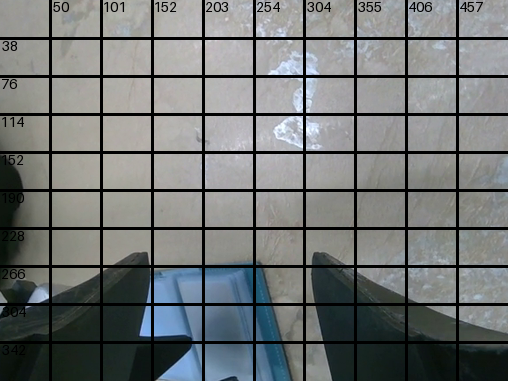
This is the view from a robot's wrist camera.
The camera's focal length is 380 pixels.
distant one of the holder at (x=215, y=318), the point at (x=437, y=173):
the holder at (x=215, y=318)
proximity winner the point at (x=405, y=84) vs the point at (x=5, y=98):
the point at (x=405, y=84)
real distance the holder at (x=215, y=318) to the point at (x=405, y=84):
0.21 metres
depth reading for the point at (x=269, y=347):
0.28 metres
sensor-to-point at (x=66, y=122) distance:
0.37 metres
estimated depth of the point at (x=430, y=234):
0.22 metres
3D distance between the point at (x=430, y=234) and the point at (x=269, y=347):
0.14 metres
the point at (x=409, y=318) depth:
0.08 metres
